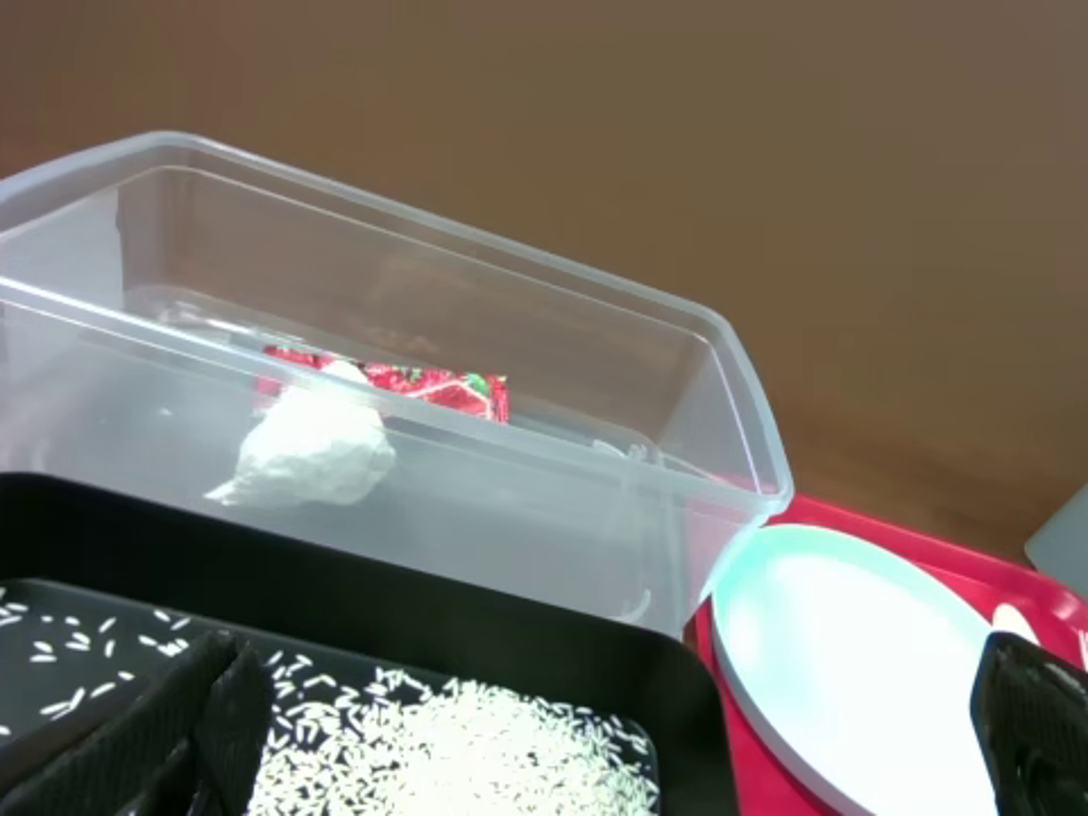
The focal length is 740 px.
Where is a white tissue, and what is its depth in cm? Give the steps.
Location: (316, 454)
Endpoints: (241, 447), (391, 447)
Span in pixels = 391 - 241 = 150 px
Physical span ≈ 5.3 cm
Depth = focal length * physical span / span in pixels = 740 * 5.3 / 150 = 26.1 cm
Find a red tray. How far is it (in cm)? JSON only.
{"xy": [991, 581], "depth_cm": 48.2}
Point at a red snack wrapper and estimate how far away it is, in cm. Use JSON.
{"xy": [463, 386], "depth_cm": 42.5}
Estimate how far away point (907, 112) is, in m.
0.543
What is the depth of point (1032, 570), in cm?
49.1
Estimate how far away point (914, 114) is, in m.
0.544
